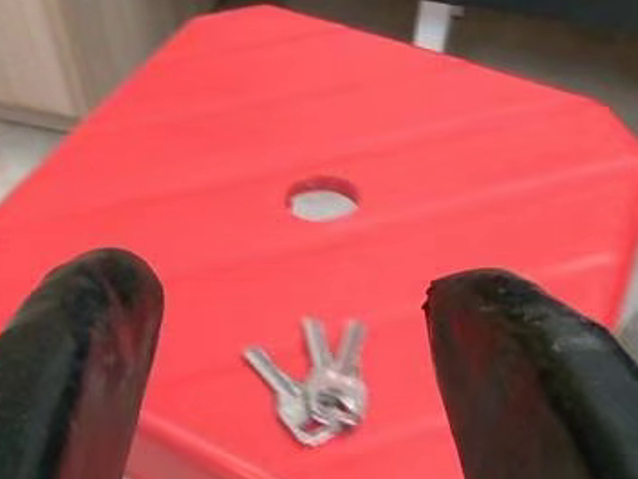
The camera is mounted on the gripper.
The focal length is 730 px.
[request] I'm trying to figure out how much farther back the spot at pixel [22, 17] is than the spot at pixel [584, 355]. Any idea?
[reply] The spot at pixel [22, 17] sits 755 millimetres further back.
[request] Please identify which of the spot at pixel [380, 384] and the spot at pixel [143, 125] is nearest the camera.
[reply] The spot at pixel [380, 384] sits closer.
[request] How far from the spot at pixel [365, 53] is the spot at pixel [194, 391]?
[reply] About 226 millimetres apart.
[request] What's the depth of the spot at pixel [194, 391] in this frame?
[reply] Its depth is about 259 millimetres.
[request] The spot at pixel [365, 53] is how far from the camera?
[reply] The camera is 407 millimetres from the spot at pixel [365, 53].
